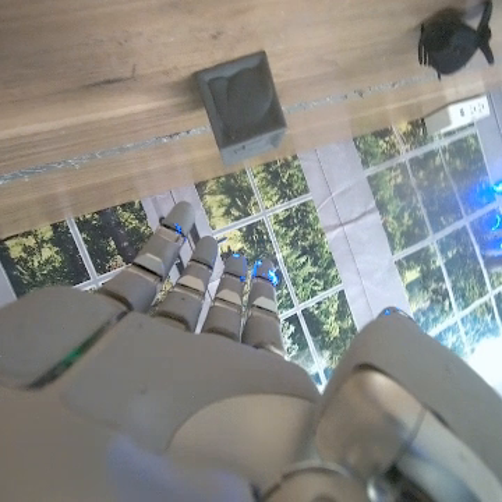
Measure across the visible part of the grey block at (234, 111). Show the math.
Physical size ≈ 5.1 cm
Edge pixels: (209, 120), (276, 97)
Size in the image = √((276 − 209)² + (120 − 97)²) = 71 px
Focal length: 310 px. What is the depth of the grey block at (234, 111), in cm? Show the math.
Depth = focal length × physical size ÷ size in the image = 310 × 5.1 ÷ 71 = 22.3 cm
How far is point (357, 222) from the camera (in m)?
0.70
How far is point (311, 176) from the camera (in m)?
0.67
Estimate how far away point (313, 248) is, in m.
0.67
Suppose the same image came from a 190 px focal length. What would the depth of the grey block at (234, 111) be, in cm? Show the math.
Depth = focal length × physical size ÷ size in the image = 190 × 5.1 ÷ 71 = 13.6 cm
